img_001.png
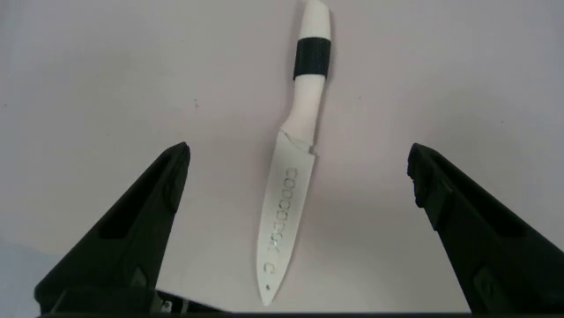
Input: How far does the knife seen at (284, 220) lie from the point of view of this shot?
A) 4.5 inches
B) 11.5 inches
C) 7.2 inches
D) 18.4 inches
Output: C)
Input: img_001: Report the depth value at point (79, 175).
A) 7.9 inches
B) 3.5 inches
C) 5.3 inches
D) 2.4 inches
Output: A)
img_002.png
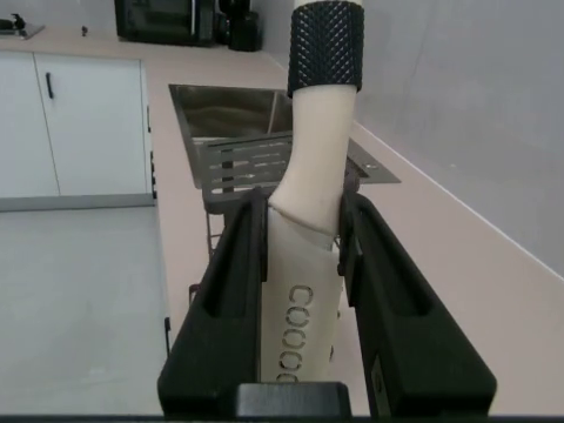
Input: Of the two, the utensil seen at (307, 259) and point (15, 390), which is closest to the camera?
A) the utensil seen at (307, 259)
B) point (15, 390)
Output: A)
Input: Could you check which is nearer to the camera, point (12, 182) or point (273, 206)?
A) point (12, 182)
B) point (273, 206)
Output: B)
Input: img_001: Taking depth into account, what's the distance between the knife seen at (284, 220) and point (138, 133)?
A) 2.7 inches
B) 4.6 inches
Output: B)
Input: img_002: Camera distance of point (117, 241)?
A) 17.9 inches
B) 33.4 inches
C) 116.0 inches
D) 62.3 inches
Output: D)
